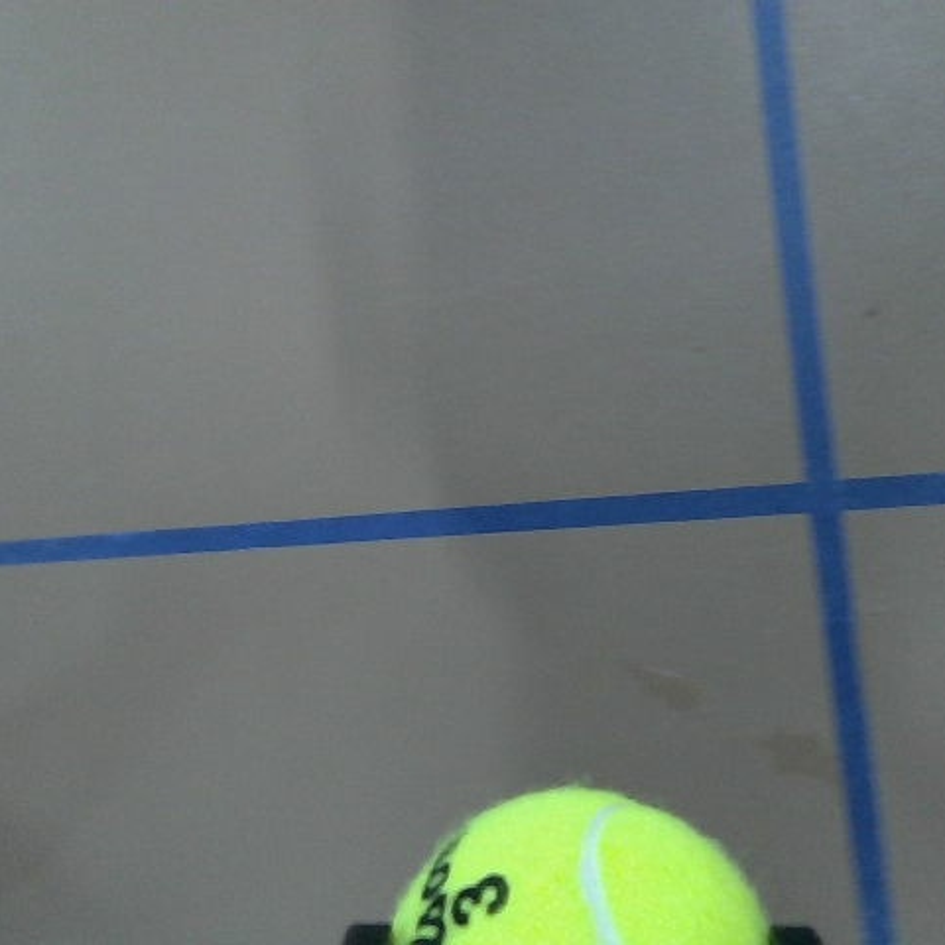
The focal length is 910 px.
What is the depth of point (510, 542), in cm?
36.3
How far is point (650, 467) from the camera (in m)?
0.34
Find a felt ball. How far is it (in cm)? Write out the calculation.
Pixel: (562, 865)
Opposite edges: (426, 865), (735, 865)
Size in the image = 735 - 426 = 309 px
True size ≈ 5.2 cm
Distance from the camera = focal length * true size / size in the image = 910 * 5.2 / 309 = 15.3 cm
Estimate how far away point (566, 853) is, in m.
0.14
